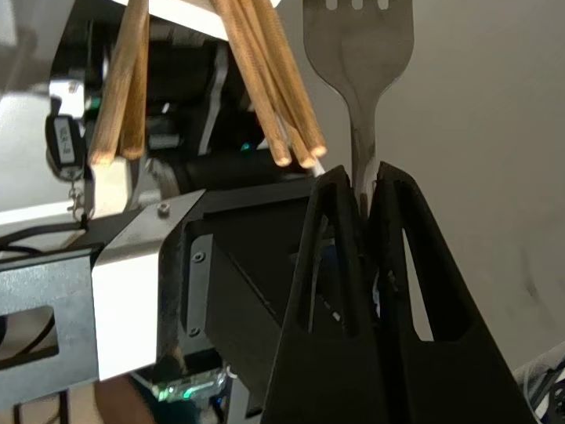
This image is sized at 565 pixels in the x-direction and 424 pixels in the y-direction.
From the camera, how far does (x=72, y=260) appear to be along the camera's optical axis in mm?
395

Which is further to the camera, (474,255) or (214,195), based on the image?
(214,195)

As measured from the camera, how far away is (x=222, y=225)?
447 mm

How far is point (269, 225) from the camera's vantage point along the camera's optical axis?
1.491 ft

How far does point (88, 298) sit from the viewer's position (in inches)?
16.50

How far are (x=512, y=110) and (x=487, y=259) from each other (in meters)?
0.057

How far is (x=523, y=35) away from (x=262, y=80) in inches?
4.36

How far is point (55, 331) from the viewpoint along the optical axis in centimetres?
42.5

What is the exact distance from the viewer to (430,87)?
21.4 centimetres

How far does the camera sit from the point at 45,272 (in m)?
0.390

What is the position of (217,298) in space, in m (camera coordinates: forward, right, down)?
(0.464, -0.058, 0.079)

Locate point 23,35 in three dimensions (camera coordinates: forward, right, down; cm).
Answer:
(59.4, -29.3, -20.0)

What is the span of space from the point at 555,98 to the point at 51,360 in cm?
42.6

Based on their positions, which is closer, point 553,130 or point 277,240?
point 553,130

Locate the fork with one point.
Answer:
(358, 53)

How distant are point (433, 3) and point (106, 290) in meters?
0.328

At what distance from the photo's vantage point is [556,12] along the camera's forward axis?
172 millimetres
